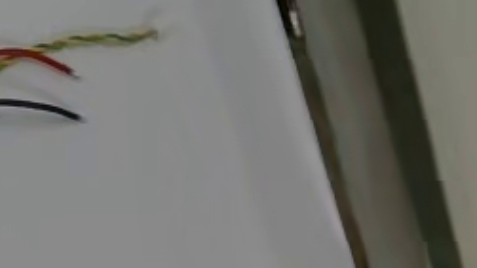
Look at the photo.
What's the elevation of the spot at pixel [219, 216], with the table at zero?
0.0 in
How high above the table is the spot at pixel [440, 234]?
1.3 in
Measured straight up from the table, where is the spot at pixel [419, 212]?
1.3 in
